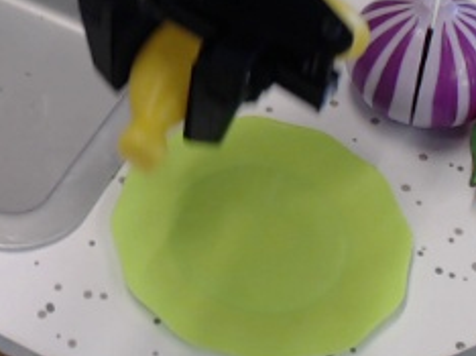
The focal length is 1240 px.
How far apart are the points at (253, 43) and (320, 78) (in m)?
0.021
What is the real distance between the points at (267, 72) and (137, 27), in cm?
5.4
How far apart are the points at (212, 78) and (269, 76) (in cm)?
1.6
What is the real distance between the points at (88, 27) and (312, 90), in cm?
7.4
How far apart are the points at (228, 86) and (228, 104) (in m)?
0.008
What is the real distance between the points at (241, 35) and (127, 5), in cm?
4.2
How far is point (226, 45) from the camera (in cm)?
34.2
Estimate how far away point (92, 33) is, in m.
0.379
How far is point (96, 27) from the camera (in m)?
0.374
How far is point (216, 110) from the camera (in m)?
0.361
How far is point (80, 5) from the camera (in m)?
0.372
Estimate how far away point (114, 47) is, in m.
0.381
